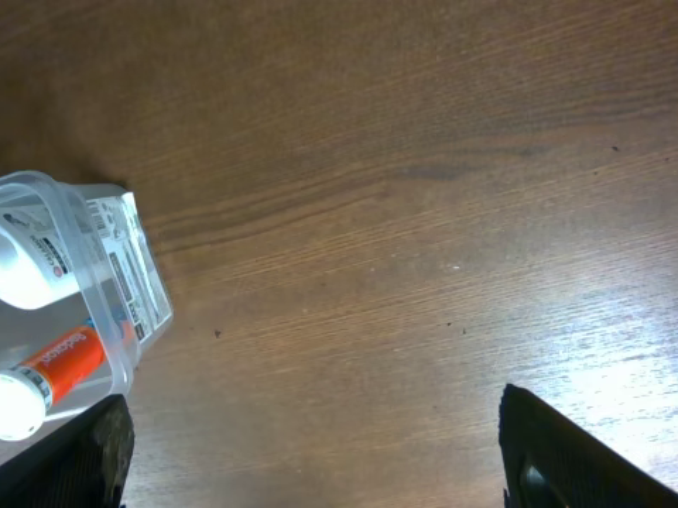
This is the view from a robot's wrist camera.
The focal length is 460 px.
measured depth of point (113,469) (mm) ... 83
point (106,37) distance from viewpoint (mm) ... 292
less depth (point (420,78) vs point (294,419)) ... point (420,78)
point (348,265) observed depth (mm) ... 318
